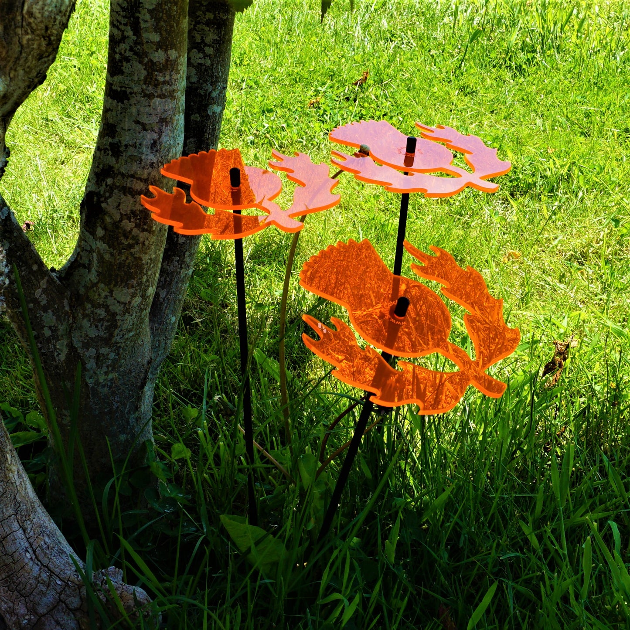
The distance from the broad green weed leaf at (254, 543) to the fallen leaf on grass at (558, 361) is 0.491 m.
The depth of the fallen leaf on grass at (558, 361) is 1.190 m.
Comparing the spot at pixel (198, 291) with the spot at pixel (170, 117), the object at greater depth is the spot at pixel (198, 291).
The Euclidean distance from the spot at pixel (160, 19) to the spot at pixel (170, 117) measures 0.090 m.
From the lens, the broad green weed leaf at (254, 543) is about 0.895 m away.
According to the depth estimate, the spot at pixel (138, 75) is 0.855 m from the camera.
